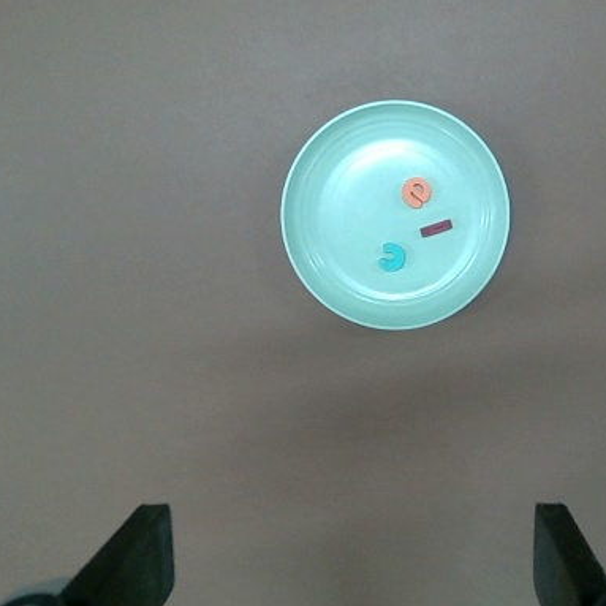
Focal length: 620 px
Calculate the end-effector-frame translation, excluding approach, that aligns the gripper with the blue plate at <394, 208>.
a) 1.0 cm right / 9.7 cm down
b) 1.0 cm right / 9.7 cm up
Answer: b
